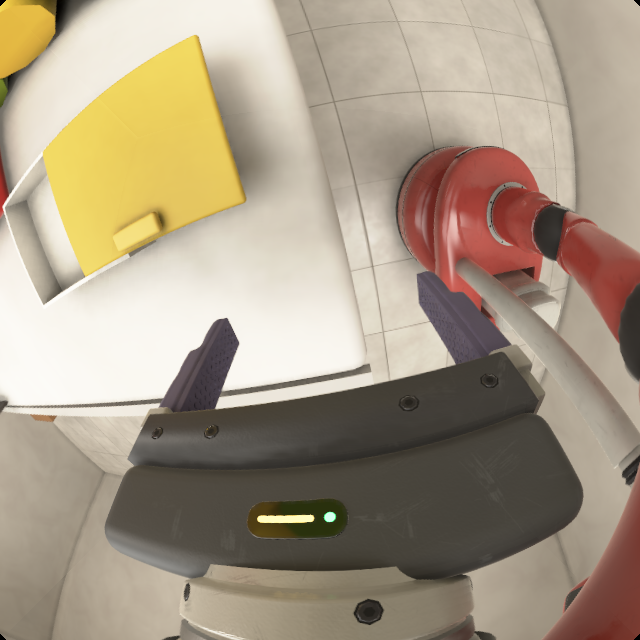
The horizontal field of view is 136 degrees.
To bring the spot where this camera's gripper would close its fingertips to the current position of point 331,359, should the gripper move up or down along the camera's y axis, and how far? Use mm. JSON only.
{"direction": "down", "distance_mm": 40}

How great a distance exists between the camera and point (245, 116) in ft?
0.432

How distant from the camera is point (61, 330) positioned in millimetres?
218

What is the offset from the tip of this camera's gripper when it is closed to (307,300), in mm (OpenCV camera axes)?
(-11, -9, 48)

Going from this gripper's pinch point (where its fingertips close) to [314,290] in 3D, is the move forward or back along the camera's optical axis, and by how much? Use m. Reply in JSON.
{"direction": "forward", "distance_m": 0.044}

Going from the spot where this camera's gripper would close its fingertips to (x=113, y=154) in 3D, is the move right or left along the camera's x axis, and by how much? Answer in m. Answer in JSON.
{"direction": "left", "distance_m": 0.117}

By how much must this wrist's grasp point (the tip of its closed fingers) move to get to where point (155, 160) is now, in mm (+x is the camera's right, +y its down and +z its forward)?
(-87, -78, -47)

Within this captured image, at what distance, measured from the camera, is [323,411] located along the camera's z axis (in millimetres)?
62

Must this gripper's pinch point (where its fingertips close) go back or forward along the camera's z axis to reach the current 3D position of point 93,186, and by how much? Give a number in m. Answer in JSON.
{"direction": "back", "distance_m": 0.045}

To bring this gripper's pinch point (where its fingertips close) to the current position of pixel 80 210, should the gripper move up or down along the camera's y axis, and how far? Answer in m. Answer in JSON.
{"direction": "up", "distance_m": 0.064}

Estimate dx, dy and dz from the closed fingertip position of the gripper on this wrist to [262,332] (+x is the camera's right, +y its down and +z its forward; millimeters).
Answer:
(-48, 16, 64)

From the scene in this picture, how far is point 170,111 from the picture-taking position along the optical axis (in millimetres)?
92

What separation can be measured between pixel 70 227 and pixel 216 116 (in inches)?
4.91

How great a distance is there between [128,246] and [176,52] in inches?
4.42

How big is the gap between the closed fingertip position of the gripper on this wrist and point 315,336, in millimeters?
68

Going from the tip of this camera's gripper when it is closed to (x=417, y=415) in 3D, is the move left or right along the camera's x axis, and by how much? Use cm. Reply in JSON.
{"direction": "right", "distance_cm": 2.0}

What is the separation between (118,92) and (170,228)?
9.3 centimetres

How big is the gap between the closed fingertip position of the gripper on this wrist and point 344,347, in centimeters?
7.9

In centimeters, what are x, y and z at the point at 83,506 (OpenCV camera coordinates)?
(-275.2, 217.0, 171.8)

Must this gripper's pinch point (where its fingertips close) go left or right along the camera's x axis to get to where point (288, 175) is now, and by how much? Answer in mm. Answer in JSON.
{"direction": "left", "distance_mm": 21}
